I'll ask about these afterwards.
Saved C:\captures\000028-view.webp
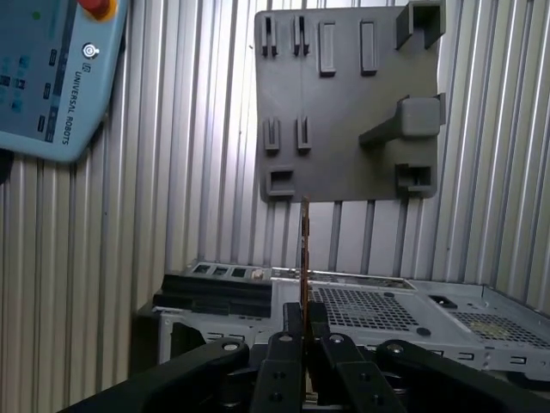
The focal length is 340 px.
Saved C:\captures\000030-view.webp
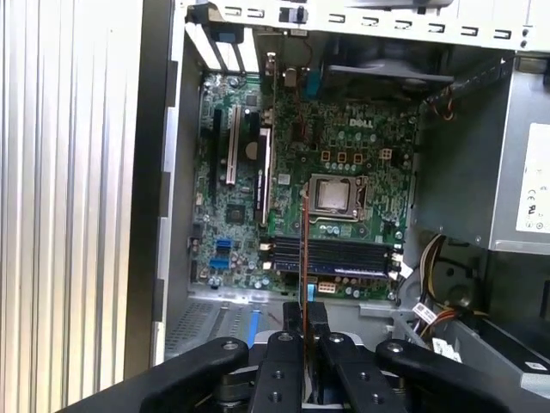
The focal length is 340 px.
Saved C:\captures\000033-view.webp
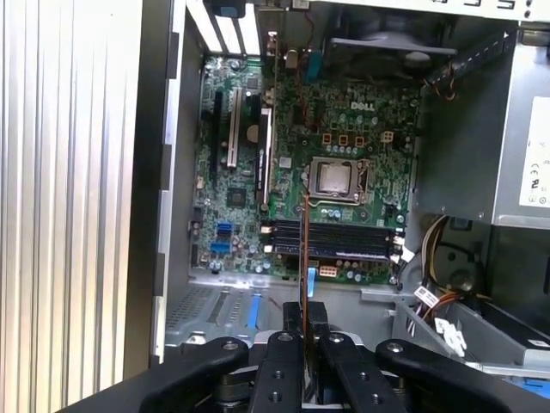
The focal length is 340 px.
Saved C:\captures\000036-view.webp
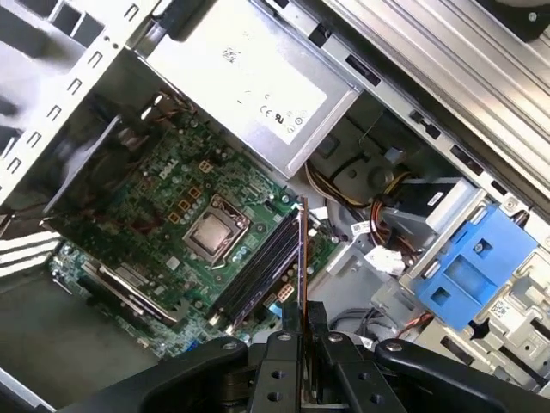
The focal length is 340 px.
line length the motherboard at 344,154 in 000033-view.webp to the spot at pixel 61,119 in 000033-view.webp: 334 millimetres
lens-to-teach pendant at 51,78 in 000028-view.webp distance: 365 millimetres
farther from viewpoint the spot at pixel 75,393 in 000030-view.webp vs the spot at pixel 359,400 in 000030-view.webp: the spot at pixel 75,393 in 000030-view.webp
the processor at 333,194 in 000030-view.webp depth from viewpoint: 385 millimetres
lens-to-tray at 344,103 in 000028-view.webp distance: 386 millimetres
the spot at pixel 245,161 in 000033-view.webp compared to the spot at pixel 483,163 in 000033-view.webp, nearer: the spot at pixel 483,163 in 000033-view.webp
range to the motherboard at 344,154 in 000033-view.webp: 385 millimetres
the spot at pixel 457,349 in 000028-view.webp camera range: 239 millimetres
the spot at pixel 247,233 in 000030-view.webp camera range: 394 millimetres
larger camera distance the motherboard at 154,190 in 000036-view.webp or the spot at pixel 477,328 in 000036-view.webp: the motherboard at 154,190 in 000036-view.webp
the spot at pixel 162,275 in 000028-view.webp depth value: 409 millimetres
